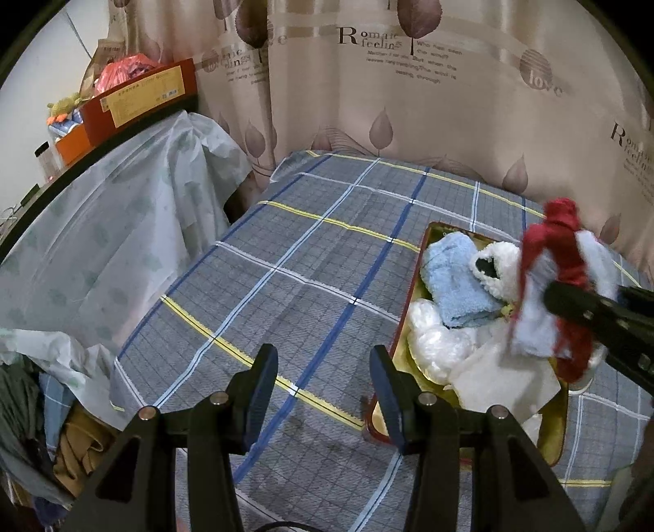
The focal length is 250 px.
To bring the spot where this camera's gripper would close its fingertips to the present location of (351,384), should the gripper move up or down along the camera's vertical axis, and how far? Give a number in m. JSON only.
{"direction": "down", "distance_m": 0.053}

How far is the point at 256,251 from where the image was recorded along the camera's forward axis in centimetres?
31.8

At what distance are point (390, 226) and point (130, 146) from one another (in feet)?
2.126

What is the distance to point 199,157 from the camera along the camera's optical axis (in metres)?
0.602

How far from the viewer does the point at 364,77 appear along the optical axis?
1.184 feet

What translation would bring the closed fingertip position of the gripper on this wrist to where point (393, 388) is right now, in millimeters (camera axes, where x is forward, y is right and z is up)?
(-47, 27, -4)

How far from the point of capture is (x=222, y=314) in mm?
257

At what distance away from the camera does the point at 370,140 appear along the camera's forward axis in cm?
46.7

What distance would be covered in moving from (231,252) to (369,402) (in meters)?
0.249

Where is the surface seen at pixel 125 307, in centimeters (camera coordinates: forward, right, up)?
(55.3, -56.2, -7.2)

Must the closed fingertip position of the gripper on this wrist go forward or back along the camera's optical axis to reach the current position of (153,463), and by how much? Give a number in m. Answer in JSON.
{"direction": "back", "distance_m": 0.087}

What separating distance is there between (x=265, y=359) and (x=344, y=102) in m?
0.531

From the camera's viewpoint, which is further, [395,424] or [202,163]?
[202,163]

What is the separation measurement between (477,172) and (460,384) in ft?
1.375

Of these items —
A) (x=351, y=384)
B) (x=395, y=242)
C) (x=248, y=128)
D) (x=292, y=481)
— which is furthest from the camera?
(x=248, y=128)

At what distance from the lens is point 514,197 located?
35.8cm

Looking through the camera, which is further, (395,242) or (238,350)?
(395,242)

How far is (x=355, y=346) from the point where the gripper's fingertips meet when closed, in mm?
103

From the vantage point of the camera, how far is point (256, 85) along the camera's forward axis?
370mm

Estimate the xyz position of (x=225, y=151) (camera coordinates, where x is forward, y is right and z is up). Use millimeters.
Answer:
(645, -293, 395)

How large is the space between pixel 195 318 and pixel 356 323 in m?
0.176

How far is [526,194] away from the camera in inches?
13.58

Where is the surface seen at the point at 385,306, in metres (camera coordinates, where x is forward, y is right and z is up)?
(0.253, 0.065, -0.025)

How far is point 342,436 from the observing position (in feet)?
0.571

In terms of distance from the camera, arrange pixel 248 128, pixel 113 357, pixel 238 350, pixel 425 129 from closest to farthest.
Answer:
1. pixel 238 350
2. pixel 425 129
3. pixel 248 128
4. pixel 113 357

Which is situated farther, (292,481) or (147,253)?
(147,253)

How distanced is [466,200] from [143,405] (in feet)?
1.788
